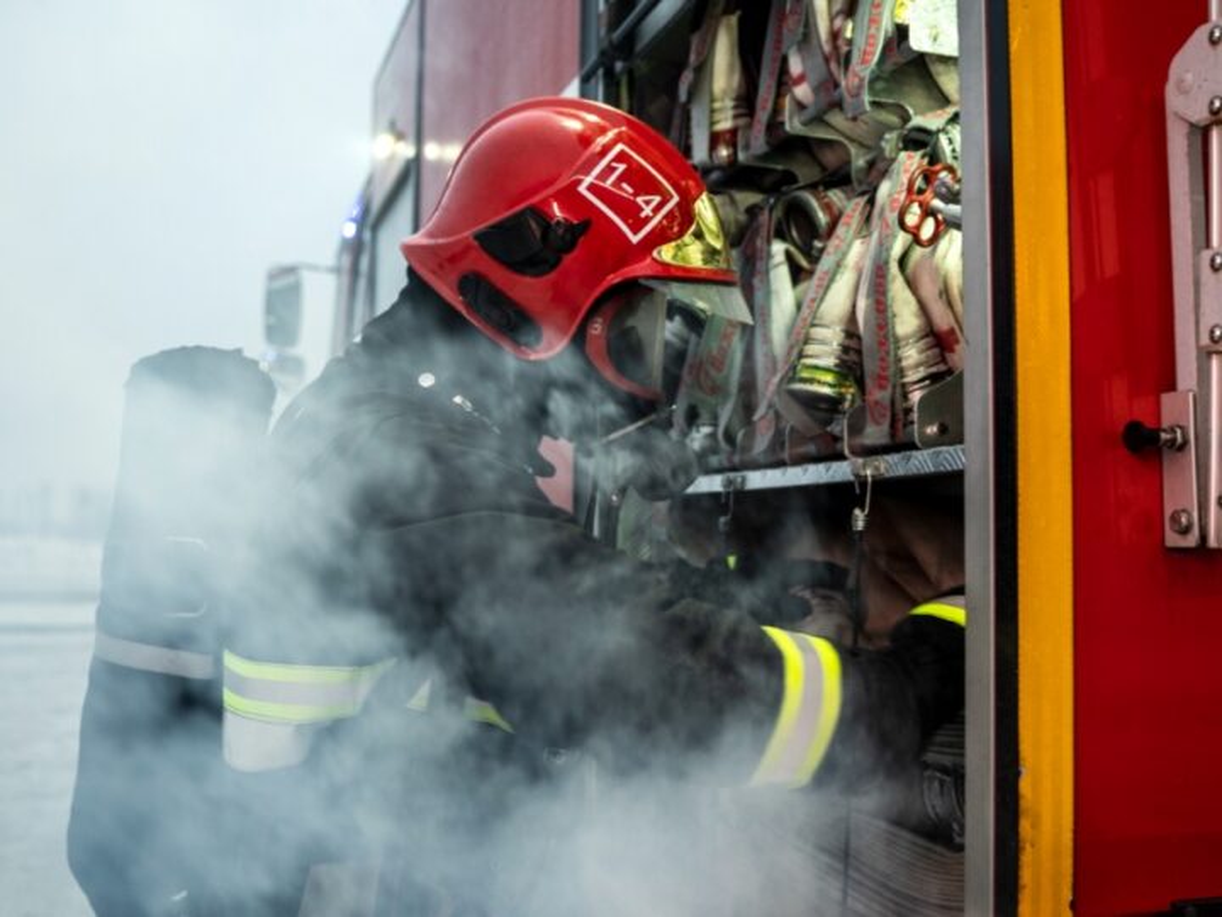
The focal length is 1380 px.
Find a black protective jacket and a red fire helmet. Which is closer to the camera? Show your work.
Black protective jacket: pixel (494, 612), depth ≈ 119.2 cm
Red fire helmet: pixel (567, 225), depth ≈ 145.8 cm
Depths: 119.2 < 145.8
Answer: black protective jacket
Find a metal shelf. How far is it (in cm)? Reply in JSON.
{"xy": [837, 472], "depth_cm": 152.4}
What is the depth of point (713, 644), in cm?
119.2
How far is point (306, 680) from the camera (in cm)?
126.5
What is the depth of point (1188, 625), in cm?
109.4
